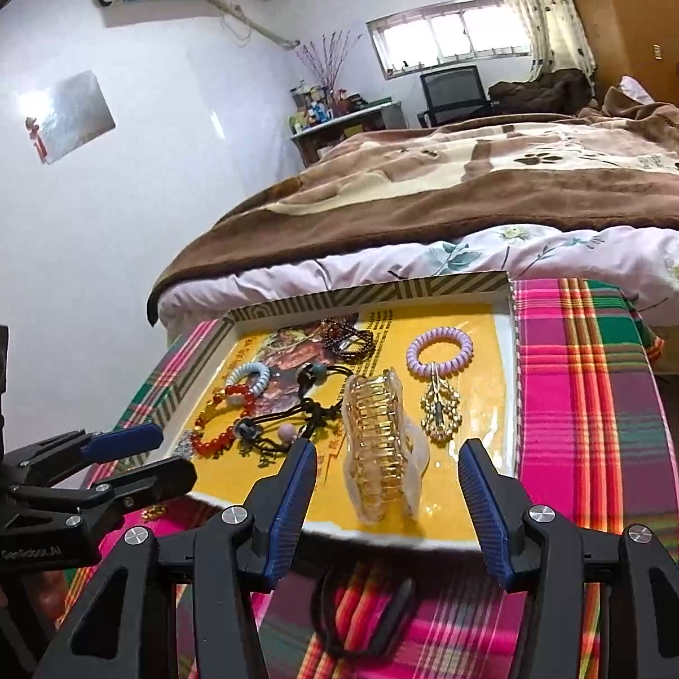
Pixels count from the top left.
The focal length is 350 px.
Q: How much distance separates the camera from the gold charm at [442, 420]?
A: Maybe 0.227 m.
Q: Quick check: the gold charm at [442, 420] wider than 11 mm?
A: yes
